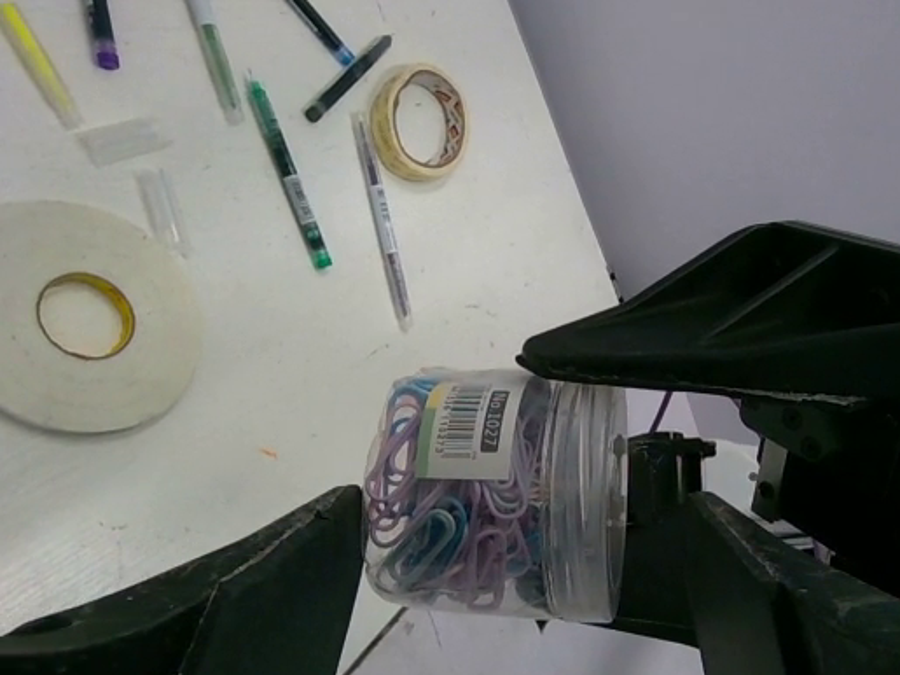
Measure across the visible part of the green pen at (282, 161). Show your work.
True size: about 12.3 cm
Edge pixels: (248, 73), (324, 267)
Size in pixels = sqrt((324 - 248)^2 + (267 - 73)^2) = 208 px
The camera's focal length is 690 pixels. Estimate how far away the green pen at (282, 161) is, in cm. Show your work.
Depth = focal length * true size / size in pixels = 690 * 12.3 / 208 = 40.8 cm
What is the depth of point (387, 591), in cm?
15.4
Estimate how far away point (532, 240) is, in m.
0.645
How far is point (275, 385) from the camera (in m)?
0.411
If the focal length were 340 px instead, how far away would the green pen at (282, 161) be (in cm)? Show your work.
Depth = focal length * true size / size in pixels = 340 * 12.3 / 208 = 20.1 cm
